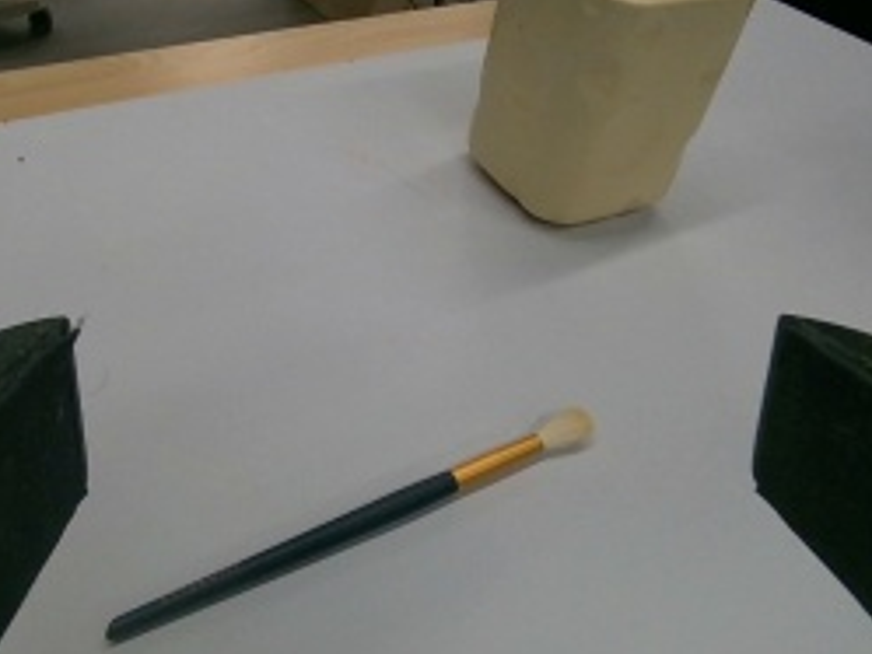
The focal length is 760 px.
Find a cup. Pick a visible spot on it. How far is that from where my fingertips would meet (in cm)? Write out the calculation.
Where the fingertips would meet: pixel (405, 355), depth ≈ 11.4 cm
Cup: pixel (621, 12), depth ≈ 27.9 cm
Ahead = object depth - fingertip depth = 27.9 - 11.4 = 16.5 cm
Right of the fingertips ≈ 9.4 cm
Down from the fingertips ≈ -11.6 cm
Straight-line distance = √(ahead² + right² + down²) = √(16.5² + 9.4² + (-11.6)²) = 22.3 cm
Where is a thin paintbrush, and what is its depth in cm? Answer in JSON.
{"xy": [565, 431], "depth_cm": 25.5}
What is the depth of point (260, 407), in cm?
26.1
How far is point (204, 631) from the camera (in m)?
0.202
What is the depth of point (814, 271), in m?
0.348
